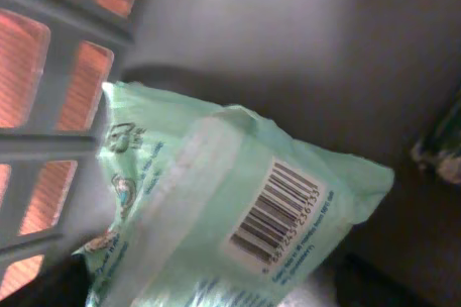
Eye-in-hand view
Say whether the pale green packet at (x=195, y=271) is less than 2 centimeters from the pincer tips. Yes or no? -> yes
